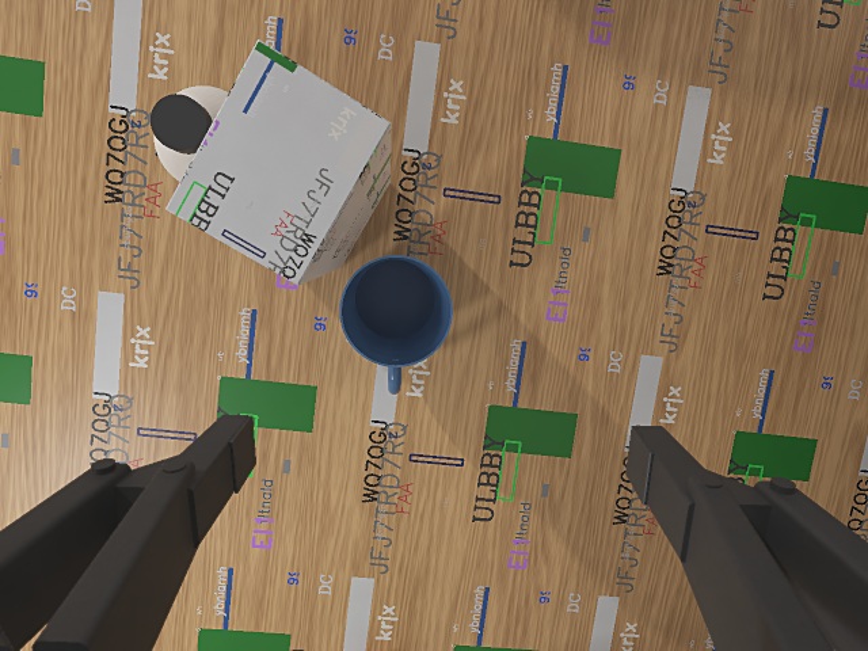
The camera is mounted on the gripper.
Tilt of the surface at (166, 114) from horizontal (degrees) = 0
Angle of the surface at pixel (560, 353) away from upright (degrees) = 90
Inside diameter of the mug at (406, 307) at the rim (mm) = 75
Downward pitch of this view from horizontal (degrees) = 81
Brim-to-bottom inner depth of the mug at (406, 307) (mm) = 96
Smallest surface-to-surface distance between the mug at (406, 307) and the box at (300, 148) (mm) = 14
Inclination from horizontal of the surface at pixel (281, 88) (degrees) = 0
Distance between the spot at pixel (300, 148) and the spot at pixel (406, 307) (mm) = 254
